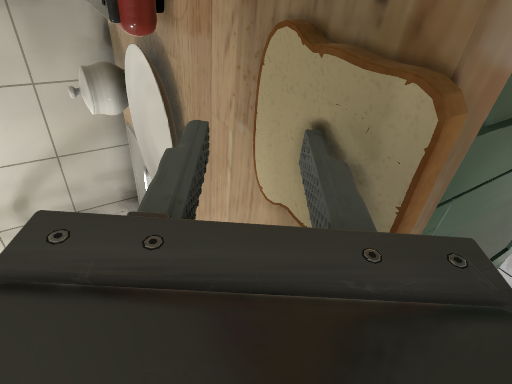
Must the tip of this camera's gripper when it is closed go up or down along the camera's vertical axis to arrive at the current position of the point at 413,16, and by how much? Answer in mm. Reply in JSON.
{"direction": "up", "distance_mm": 39}

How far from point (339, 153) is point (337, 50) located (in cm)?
4.4

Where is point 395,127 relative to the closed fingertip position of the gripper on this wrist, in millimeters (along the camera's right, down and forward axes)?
(53, 1, -43)

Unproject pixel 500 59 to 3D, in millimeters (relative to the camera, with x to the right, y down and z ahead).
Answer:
(89, -48, 116)

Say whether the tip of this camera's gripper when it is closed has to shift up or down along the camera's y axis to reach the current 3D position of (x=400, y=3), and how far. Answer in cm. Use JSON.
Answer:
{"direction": "up", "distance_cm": 4.5}

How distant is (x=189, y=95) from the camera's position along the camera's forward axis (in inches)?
12.76

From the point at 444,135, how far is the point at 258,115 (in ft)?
0.376

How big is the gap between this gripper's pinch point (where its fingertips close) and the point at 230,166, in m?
0.124

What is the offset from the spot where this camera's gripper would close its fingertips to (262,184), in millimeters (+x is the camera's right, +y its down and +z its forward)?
(5, 20, 55)

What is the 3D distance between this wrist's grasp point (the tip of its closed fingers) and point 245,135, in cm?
8.7

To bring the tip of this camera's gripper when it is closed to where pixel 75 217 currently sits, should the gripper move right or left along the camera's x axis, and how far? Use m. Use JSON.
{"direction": "left", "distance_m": 0.043}

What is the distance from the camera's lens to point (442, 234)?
0.356 m

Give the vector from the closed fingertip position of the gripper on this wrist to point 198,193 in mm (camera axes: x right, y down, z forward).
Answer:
(-23, 26, -33)

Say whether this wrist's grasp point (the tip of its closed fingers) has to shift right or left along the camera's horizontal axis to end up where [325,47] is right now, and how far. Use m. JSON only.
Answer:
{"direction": "right", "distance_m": 0.031}

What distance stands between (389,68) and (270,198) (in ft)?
0.379

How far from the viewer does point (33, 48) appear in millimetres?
533

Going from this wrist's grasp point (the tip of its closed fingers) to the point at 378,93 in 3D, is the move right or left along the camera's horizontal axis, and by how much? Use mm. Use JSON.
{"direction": "right", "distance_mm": 47}

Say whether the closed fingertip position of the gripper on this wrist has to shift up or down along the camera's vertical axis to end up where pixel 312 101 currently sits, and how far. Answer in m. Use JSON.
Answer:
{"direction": "up", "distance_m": 0.019}

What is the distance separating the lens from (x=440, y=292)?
6.7 centimetres

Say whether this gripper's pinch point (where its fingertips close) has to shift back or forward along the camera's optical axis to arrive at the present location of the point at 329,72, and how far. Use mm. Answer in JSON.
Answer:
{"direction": "back", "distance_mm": 22}
